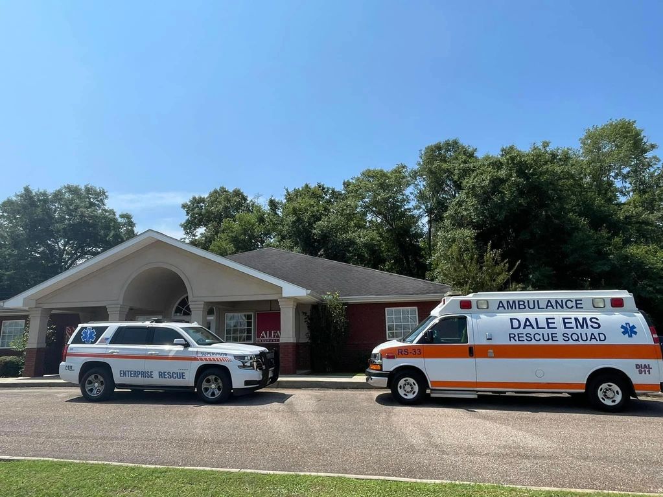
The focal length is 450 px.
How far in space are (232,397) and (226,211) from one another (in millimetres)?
43821

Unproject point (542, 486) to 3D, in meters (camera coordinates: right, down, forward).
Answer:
(2.36, 2.67, 4.98)

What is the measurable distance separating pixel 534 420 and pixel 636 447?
74.5 inches

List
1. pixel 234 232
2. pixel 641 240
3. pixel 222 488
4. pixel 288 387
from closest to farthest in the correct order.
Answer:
pixel 222 488 < pixel 288 387 < pixel 641 240 < pixel 234 232

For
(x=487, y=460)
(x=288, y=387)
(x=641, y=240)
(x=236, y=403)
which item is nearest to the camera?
(x=487, y=460)

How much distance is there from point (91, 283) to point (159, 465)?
1355cm

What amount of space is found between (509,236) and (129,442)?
24502mm

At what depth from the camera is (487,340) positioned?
32.8 ft

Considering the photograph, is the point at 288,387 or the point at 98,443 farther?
the point at 288,387

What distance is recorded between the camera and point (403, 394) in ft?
33.2

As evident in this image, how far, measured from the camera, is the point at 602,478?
531 centimetres

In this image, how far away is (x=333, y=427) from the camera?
796 cm

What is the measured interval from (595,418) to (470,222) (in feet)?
64.1

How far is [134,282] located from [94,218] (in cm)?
4117

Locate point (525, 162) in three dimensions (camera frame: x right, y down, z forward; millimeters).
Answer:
(11215, -4972, 25688)

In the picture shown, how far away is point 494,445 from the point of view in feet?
22.0

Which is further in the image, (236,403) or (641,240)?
(641,240)

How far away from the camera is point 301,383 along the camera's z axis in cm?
1311

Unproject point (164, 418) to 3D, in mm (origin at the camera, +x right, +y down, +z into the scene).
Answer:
(-3312, 3363, 8820)

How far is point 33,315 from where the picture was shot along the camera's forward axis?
17828mm

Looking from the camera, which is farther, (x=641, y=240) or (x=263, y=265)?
(x=641, y=240)

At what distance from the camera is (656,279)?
2339 centimetres

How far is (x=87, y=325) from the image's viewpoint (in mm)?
11828
